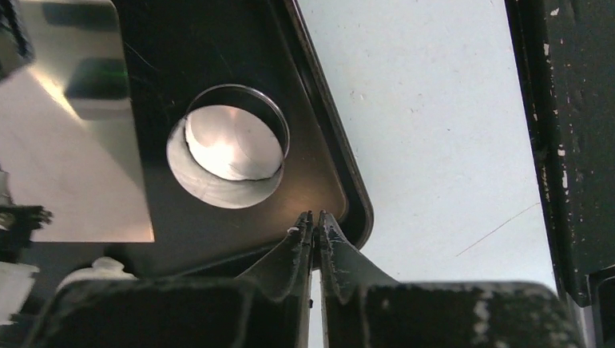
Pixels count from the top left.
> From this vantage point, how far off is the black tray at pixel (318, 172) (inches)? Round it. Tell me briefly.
10 inches or so.
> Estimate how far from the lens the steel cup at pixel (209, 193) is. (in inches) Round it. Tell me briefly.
It's about 8 inches away.
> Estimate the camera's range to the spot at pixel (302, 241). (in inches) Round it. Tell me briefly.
Close to 4 inches.
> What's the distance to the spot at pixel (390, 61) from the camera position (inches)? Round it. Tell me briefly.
Somewhere near 8 inches.
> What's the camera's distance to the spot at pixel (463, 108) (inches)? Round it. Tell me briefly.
Close to 9 inches.
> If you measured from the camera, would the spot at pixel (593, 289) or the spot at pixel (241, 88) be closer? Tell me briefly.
It's the spot at pixel (241, 88).
